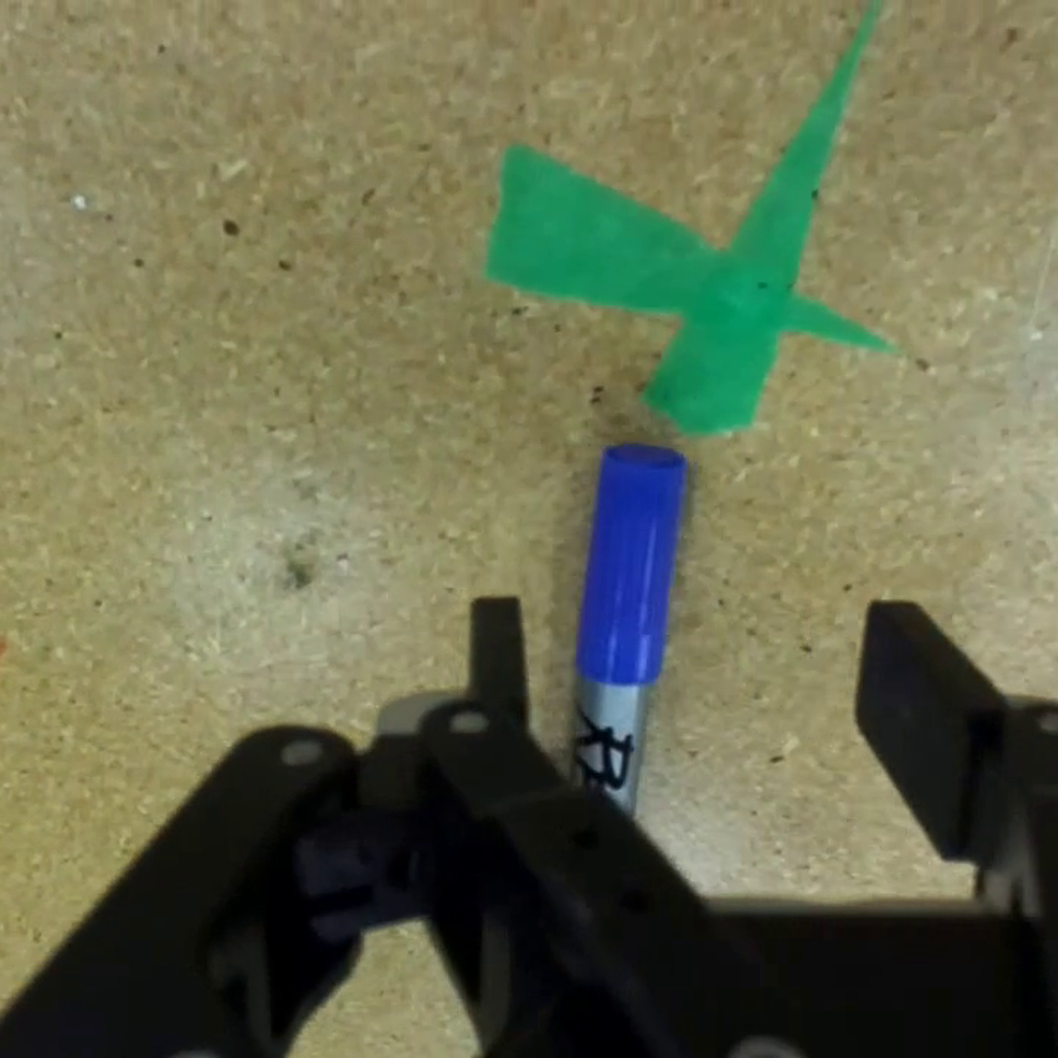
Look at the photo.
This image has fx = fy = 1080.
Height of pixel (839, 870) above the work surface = 0.0 centimetres.
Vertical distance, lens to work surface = 20.8 centimetres.
